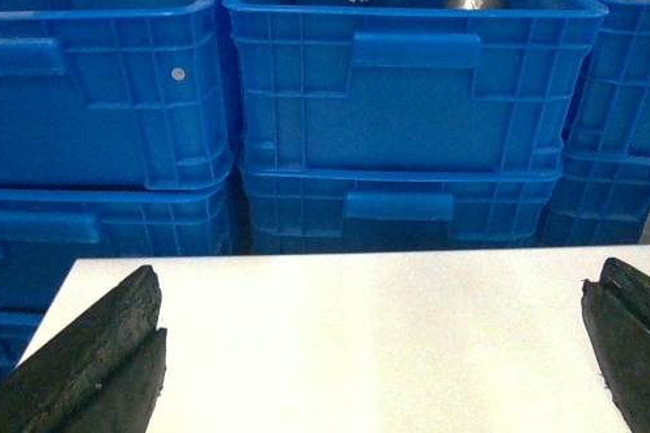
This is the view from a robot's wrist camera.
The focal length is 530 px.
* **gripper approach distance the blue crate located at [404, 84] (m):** 0.343
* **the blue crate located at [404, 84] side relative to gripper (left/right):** right
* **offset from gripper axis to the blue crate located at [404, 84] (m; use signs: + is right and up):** 0.053, -0.109
